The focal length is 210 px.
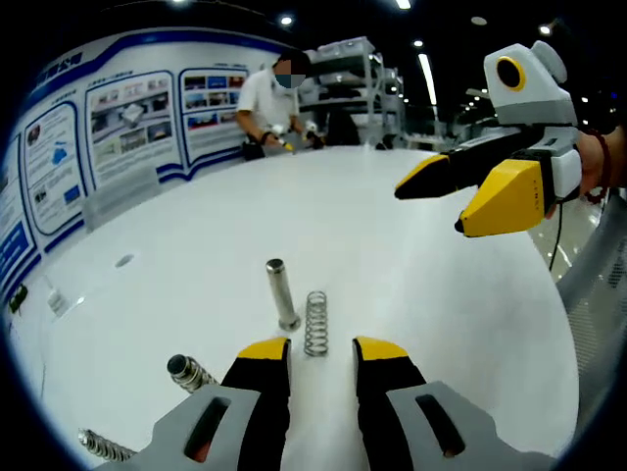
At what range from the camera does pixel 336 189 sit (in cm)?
44.8

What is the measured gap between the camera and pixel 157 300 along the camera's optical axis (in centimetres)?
17.0

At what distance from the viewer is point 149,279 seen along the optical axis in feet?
0.664

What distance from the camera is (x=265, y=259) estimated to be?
0.759 ft

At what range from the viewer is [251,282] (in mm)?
198

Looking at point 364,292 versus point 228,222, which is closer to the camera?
point 364,292

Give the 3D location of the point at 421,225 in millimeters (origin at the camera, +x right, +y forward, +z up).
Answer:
(152, 279, 23)

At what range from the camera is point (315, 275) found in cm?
20.1

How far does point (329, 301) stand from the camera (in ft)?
0.558

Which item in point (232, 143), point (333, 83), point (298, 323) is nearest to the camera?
point (298, 323)

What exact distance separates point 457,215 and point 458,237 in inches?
3.57

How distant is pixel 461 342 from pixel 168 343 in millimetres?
235

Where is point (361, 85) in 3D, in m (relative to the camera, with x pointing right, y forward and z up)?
(0.760, 2.886, 2.741)

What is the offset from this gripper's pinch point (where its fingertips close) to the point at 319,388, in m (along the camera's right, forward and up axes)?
(-0.002, -0.011, -0.031)

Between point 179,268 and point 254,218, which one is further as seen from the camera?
point 254,218

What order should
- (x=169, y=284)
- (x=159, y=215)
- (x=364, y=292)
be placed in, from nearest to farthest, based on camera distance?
1. (x=364, y=292)
2. (x=169, y=284)
3. (x=159, y=215)

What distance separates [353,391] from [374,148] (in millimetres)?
1410

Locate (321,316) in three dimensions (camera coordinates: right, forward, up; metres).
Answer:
(0.003, 0.150, -0.057)

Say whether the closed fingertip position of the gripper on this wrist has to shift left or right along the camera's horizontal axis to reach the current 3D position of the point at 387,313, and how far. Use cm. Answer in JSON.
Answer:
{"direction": "right", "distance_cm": 5.2}

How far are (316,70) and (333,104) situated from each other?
63.2cm

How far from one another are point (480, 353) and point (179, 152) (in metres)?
2.339

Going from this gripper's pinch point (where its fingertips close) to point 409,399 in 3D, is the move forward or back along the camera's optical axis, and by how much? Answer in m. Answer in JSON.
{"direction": "back", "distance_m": 0.067}

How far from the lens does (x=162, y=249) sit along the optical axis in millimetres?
270

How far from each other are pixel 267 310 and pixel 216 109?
2.466 meters

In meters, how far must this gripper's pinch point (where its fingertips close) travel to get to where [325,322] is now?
0.031

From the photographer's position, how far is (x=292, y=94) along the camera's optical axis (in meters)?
1.217

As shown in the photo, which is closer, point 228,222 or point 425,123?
point 228,222
